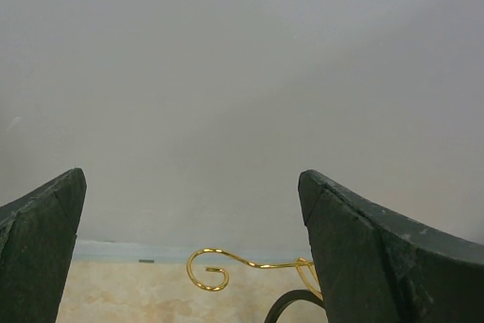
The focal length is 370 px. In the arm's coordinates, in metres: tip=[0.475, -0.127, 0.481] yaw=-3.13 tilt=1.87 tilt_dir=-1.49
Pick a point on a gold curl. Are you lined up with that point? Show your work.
Gold curl: at (300, 263)
Going straight down, the gripper lands: below the image
Offset right in the image ≈ 0.157 m
Offset up in the image ≈ 0.144 m
Image right, in the arm's axes = (cos(yaw), sin(yaw)) = (cos(-3.13), sin(-3.13)) = (-1.000, -0.012)
Image up, in the arm's axes = (-sin(yaw), cos(yaw)) = (0.012, -1.000)
Move = offset right · image right + offset up · image up = 0.157 · (-1.000, -0.012) + 0.144 · (0.012, -1.000) = (-0.155, -0.146) m
Target = tip + move = (0.475, -0.127) + (-0.155, -0.146) = (0.320, -0.273) m
Length of the move = √((-0.155)² + (-0.146)²) = 0.213 m
Lined up (within 0.02 m)? 0.213 ≥ 0.02, so no
